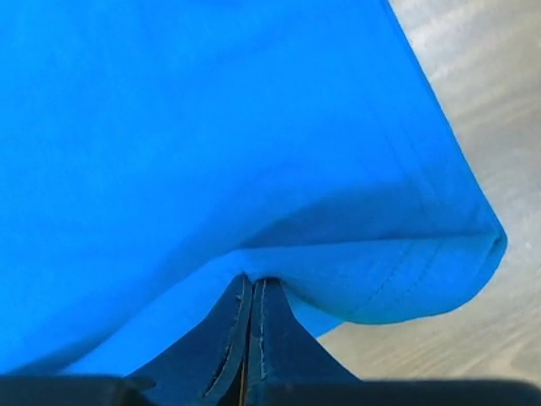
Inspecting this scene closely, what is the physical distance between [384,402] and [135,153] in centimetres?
18.1

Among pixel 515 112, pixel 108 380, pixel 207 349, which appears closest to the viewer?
pixel 108 380

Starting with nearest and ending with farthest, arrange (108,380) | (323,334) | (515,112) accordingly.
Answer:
(108,380) < (515,112) < (323,334)

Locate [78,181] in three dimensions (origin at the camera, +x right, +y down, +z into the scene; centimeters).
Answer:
(-7.5, -0.8, 20.5)

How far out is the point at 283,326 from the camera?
0.10 meters

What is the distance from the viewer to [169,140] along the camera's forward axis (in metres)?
0.20

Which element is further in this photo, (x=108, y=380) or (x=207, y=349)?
(x=207, y=349)

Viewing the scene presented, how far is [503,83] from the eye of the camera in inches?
7.21

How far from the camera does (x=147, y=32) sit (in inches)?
7.59

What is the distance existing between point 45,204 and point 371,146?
12.9 cm

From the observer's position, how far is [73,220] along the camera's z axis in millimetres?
208

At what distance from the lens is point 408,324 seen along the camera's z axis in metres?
0.20

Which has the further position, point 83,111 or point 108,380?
point 83,111

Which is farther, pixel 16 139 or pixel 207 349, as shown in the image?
pixel 16 139

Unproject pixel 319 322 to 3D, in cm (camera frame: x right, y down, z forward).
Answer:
(1.9, 4.6, 20.0)

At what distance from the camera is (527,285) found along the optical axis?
0.634 ft

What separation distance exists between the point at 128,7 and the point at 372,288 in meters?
0.14

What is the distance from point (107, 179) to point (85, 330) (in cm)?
6.4

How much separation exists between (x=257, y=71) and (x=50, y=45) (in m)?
0.08

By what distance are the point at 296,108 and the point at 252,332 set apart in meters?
0.11

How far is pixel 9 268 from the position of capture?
0.21m

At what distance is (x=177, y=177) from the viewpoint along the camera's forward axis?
20.0 cm

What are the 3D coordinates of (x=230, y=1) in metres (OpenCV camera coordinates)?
(-0.014, -0.072, 0.188)
